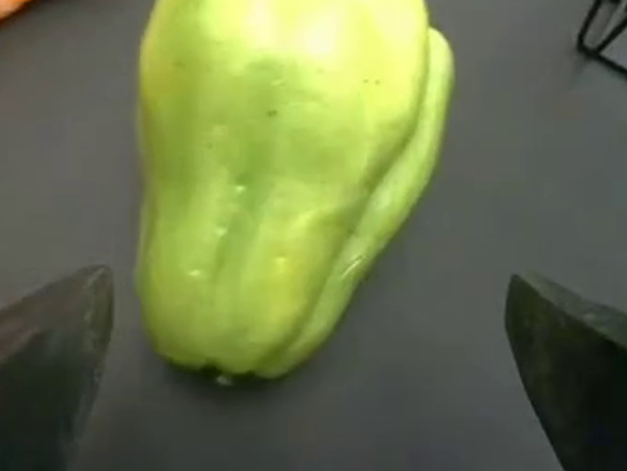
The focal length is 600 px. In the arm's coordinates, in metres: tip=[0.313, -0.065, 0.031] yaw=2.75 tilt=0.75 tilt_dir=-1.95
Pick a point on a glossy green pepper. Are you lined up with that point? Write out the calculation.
Glossy green pepper: at (286, 141)
Where the gripper would land if it went straight down: (317, 301)
Offset right in the picture ≈ -0.007 m
Offset up in the picture ≈ 0.026 m
Picture right, in the arm's axes = (cos(yaw), sin(yaw)) = (cos(2.75), sin(2.75)) = (-0.924, 0.382)
Picture up, in the arm's axes = (-sin(yaw), cos(yaw)) = (-0.382, -0.924)
Move = offset right × picture right + offset up × picture up = -0.007 × (-0.924, 0.382) + 0.026 × (-0.382, -0.924) = (-0.003, -0.027) m
New position = tip + move = (0.313, -0.065) + (-0.003, -0.027) = (0.310, -0.092) m
Distance to move = √((-0.003)² + (-0.027)²) = 0.027 m
Lined up (within 0.02 m)? 0.027 ≥ 0.02, so no
